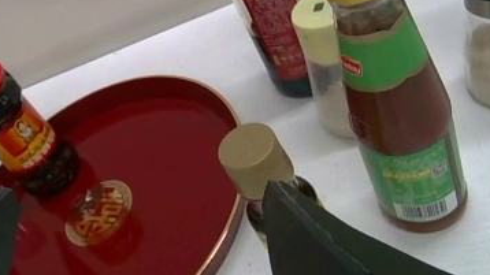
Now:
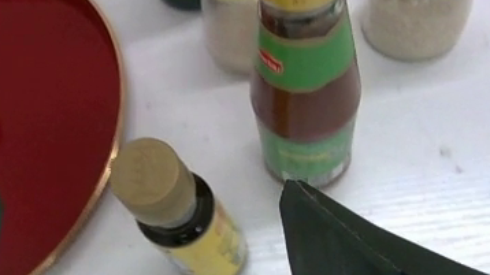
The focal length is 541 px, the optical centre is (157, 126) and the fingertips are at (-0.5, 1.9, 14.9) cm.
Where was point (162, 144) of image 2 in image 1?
[261, 125]
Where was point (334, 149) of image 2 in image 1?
[437, 166]
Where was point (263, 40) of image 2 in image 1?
[342, 46]
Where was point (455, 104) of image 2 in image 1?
out of view
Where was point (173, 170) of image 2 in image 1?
[268, 143]
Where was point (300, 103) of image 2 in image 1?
[385, 104]
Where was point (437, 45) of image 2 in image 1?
out of view
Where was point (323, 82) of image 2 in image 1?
[401, 79]
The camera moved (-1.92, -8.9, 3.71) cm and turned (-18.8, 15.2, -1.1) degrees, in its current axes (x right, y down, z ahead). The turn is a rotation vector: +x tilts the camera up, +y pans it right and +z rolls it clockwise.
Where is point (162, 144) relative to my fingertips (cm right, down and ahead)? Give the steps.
Match in image 1: (261, 125)
Lens distortion: small
With the camera's turn undone = (261, 125) rotated by (18.8, -15.2, 1.1) degrees = (118, -58)
Shift in y = -58 - 144 = -202 px
Pixels from centre = -58 - 126 = -184 px
Depth = (focal length * move down - pixels from centre * move ahead) / shift = (541 * (-8.9) - (-184) * 3.71) / (-202) = (-4814.9 - (-682.64)) / (-202) = -4132.26 / (-202) = 20.5 cm
Right of the camera = (x - centre x) * depth / focal length = (162 - 157) * 20.5 / 541 = 0.2 cm
Down from the camera = (y - centre y) * depth / focal length = (144 - 126) * 20.5 / 541 = 0.7 cm
Offset = (right, down, depth) - fingertips = (0.2, 0.7, 20.5) - (-0.5, 1.9, 14.9) = (0.7, -1.2, 5.6) cm
Between the fingers? no
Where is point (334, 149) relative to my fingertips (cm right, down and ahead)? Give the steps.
Match in image 1: (437, 166)
Lens distortion: small
With the camera's turn undone = (437, 166) rotated by (18.8, -15.2, 1.1) degrees = (279, -7)
Shift in y = -7 - 149 = -156 px
Pixels from centre = -7 - 126 = -133 px
Depth = (focal length * move down - pixels from centre * move ahead) / shift = (541 * (-8.9) - (-133) * 3.71) / (-156) = (-4814.9 - (-493.43)) / (-156) = -4321.47 / (-156) = 27.7 cm
Right of the camera = (x - centre x) * depth / focal length = (334 - 157) * 27.7 / 541 = 9.1 cm
Down from the camera = (y - centre y) * depth / focal length = (149 - 126) * 27.7 / 541 = 1.2 cm
Offset = (right, down, depth) - fingertips = (9.1, 1.2, 27.7) - (-0.5, 1.9, 14.9) = (9.6, -0.7, 12.8) cm
Between the fingers? no
